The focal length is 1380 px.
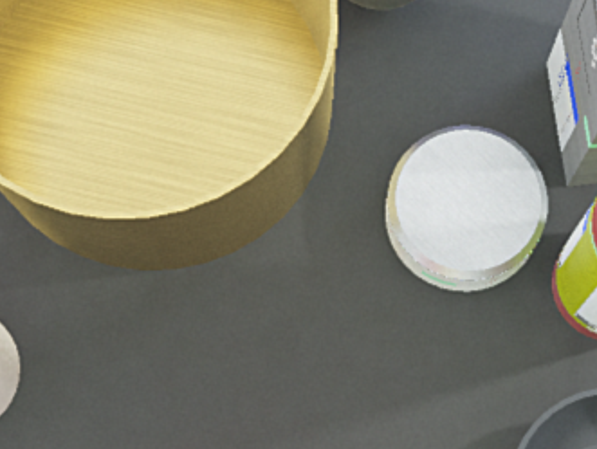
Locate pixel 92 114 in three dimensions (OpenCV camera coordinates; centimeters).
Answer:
(-11.2, -6.0, 77.9)

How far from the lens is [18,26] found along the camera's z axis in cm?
79.4

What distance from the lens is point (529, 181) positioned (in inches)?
28.77

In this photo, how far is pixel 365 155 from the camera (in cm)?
77.3

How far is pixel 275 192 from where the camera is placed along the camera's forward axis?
706 mm

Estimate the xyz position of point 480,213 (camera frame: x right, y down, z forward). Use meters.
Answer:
(0.096, -0.006, 0.727)

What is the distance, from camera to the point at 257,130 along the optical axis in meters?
0.774

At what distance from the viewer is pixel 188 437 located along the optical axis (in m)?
0.734

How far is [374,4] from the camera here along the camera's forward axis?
2.501 ft

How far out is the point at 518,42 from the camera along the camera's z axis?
789 mm

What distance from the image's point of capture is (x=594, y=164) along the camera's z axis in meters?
0.730
